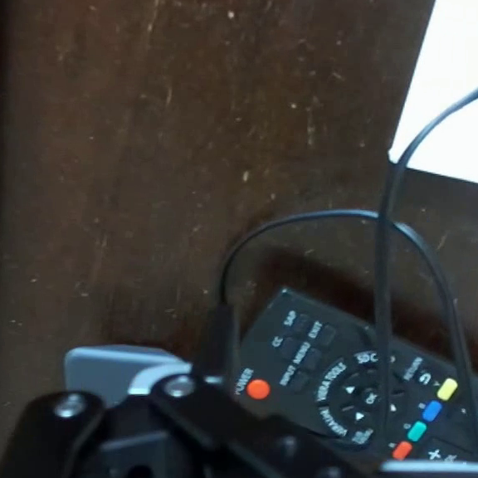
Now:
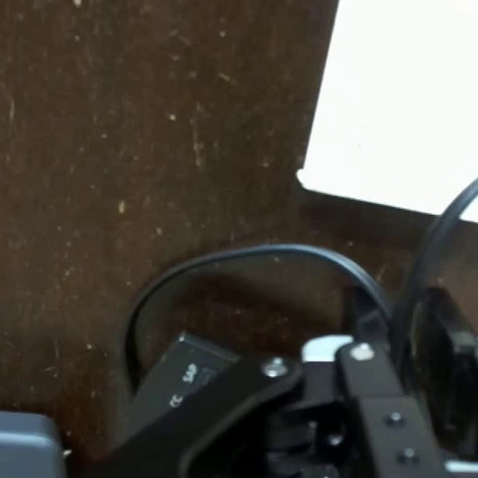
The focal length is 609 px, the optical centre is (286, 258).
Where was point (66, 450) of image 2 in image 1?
hidden
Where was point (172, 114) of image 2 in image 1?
[293, 104]
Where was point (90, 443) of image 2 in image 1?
hidden
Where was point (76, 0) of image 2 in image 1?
[230, 14]
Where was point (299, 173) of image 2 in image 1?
[388, 152]
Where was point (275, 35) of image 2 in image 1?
[379, 45]
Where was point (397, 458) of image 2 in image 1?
on the gripper
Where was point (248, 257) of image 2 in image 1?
[341, 220]
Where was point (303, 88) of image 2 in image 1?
[396, 86]
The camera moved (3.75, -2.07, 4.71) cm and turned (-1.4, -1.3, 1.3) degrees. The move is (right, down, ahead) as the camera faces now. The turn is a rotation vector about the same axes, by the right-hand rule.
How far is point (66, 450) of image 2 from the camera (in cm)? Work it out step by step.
In image 1: hidden, so can't triangulate
Depth ≈ 21.5 cm
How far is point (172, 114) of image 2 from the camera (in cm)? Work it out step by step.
In image 1: (293, 104)
Lens distortion: small
Corrected for the turn = (293, 104) rotated by (1.4, 1.3, -1.3) degrees = (303, 88)
Disparity in x = 303 - 172 = 131 px
Pixels from centre = 303 - 286 = 17 px
Depth = (focal length × move right - pixels from centre × move ahead) / disparity = (609 × 3.75 - 17 × 4.71) / 131 = (2283.75 - 80.07) / 131 = 2203.68 / 131 = 16.8 cm
